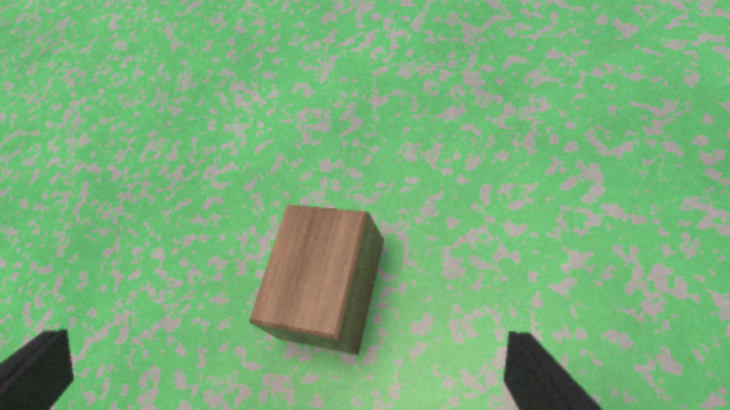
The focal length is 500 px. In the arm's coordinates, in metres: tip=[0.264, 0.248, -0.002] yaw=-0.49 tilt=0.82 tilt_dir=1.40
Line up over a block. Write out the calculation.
Block: at (320, 277)
Spot straight below the gripper: (366, 395)
Gap right in the image ≈ -0.009 m
Gap up in the image ≈ 0.036 m
Image right, in the arm's axes = (cos(yaw), sin(yaw)) = (cos(-0.49), sin(-0.49)) = (0.882, -0.471)
Image up, in the arm's axes = (-sin(yaw), cos(yaw)) = (0.471, 0.882)
Move = gap right * image right + gap up * image up = -0.009 * (0.882, -0.471) + 0.036 * (0.471, 0.882) = (0.009, 0.036) m
New position = tip + move = (0.264, 0.248) + (0.009, 0.036) = (0.273, 0.284) m
Length of the move = sqrt(0.009^2 + 0.036^2) = 0.037 m
Already lined up (within 0.02 m)? 0.037 >= 0.02, so no
